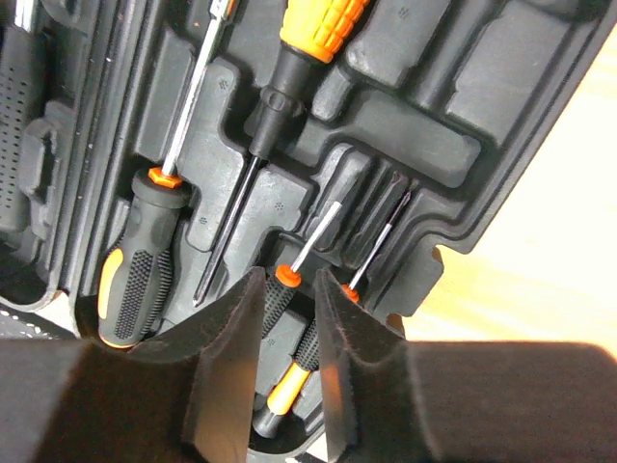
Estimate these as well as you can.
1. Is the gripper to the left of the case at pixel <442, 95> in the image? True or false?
true
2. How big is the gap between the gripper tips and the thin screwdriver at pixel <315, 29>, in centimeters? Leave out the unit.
9.0
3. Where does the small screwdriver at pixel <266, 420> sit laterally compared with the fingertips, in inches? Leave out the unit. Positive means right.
-0.5
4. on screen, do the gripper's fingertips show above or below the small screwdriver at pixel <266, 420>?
above
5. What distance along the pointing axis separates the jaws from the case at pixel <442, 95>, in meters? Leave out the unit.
0.038
